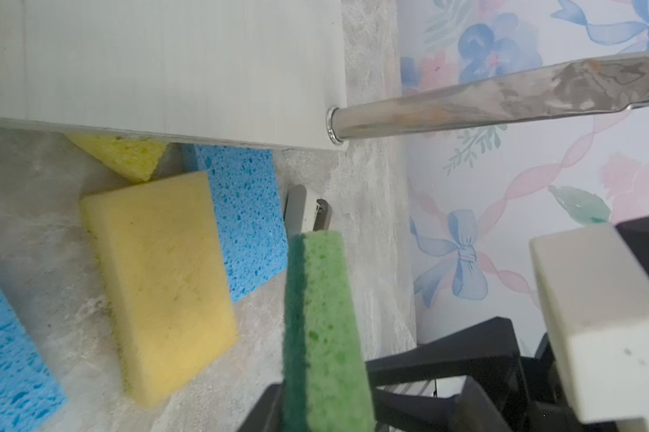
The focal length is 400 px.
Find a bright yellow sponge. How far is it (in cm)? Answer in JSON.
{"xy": [152, 227], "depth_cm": 23.0}
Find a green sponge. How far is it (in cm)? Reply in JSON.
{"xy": [326, 410], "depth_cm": 8.6}
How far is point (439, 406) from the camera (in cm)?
18.1
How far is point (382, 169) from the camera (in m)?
0.562
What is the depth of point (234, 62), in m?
0.236
